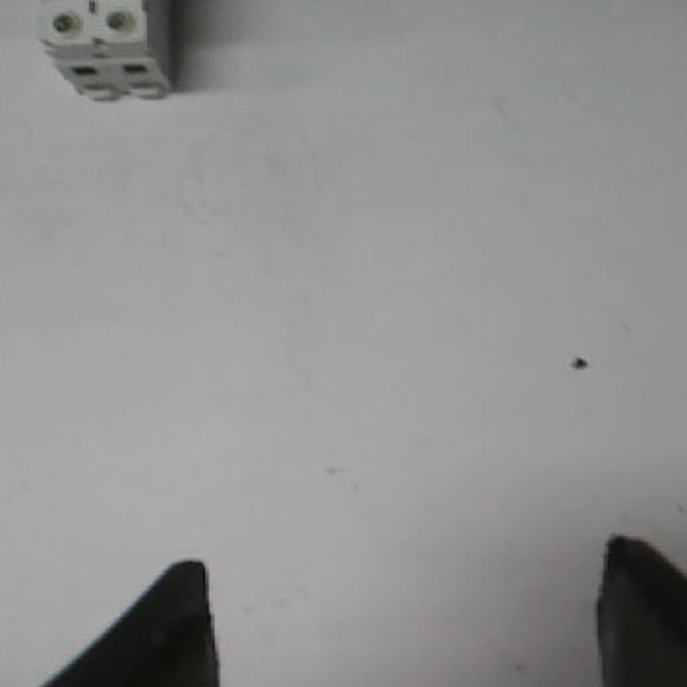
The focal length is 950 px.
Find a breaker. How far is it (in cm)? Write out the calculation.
Pixel: (97, 4)
Endpoints: (43, 11), (171, 11)
Span in the image = 171 - 43 = 128 px
Actual span: about 4.6 cm
Depth = focal length * actual span / span in the image = 950 * 4.6 / 128 = 34.1 cm
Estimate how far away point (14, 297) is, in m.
0.350
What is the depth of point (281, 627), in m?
0.330
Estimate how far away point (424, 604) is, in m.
0.332
